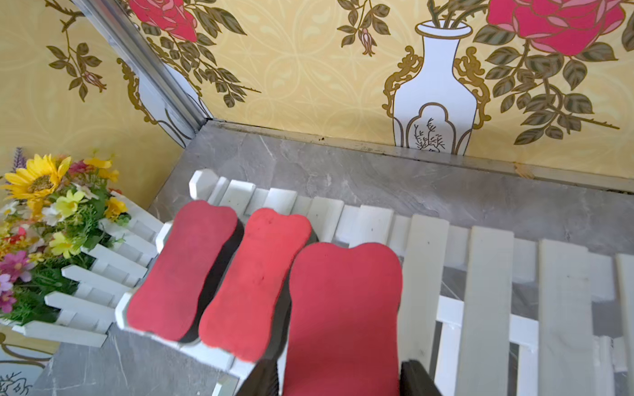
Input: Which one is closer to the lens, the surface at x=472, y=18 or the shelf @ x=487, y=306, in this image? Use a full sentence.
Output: Measured from the camera, the closer of the surface at x=472, y=18 and the shelf @ x=487, y=306 is the shelf @ x=487, y=306.
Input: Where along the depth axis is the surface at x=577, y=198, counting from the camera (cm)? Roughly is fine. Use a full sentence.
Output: The distance between the camera and the surface at x=577, y=198 comes out to 42 cm.
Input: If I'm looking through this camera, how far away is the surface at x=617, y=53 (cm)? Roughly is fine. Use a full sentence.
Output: The distance between the lens and the surface at x=617, y=53 is 31 cm.
